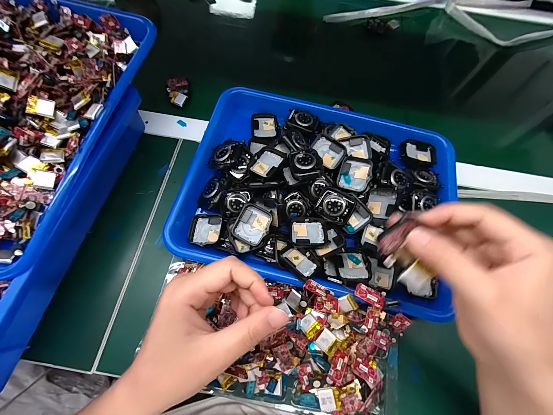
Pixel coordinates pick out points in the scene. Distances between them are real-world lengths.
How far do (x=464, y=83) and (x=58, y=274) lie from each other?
2143 millimetres

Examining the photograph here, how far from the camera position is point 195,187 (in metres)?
0.296

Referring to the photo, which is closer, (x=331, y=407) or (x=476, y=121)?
(x=331, y=407)

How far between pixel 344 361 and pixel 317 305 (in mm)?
57

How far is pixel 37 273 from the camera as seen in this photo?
0.786ft

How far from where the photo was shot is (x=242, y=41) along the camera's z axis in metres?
0.968

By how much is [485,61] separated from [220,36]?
148.4cm

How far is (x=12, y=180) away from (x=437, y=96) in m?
2.287

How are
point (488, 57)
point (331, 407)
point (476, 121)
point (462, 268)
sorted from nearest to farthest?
point (462, 268) → point (331, 407) → point (488, 57) → point (476, 121)

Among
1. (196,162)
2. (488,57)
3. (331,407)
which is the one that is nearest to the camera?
(331,407)

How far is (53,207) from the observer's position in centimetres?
23.5

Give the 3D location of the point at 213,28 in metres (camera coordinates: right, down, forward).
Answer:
(-0.233, -0.662, 0.913)

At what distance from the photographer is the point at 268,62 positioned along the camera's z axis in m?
1.021

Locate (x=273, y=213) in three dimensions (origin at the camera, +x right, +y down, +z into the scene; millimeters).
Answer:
(-4, 7, 276)

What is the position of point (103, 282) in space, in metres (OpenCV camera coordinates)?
(-0.219, 0.095, 0.313)

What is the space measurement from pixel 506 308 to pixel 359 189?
0.561 ft

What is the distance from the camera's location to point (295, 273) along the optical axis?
0.249 meters

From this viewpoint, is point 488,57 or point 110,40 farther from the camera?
point 488,57

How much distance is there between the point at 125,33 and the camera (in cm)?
31.0

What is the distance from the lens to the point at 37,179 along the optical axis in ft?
0.777

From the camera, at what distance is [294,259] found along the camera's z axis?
26.8cm

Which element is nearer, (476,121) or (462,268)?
(462,268)

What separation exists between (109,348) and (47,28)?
1.231 ft
